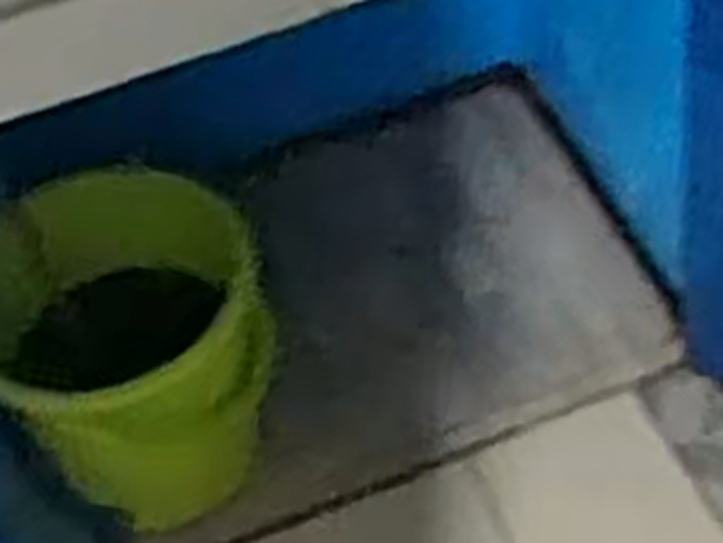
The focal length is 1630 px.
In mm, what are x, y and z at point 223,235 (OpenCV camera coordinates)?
(-159, -41, 1900)

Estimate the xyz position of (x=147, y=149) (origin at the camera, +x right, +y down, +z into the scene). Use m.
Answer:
(-0.249, -0.142, 1.927)

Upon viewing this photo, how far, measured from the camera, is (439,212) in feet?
6.62

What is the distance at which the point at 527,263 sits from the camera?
77.75 inches

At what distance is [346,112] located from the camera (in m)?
2.03

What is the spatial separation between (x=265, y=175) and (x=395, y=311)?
0.24 metres

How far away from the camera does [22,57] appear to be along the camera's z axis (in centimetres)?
121.4

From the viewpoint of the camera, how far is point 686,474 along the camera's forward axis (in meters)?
1.76

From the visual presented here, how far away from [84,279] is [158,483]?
26.0cm

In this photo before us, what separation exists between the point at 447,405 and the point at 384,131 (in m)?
0.38

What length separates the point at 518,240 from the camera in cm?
199.2

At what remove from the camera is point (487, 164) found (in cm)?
203.1

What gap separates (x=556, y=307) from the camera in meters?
1.93

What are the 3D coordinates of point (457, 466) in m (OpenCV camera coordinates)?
(0.111, 0.222, 1.859)

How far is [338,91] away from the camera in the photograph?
1994mm

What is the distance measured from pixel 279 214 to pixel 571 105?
378mm
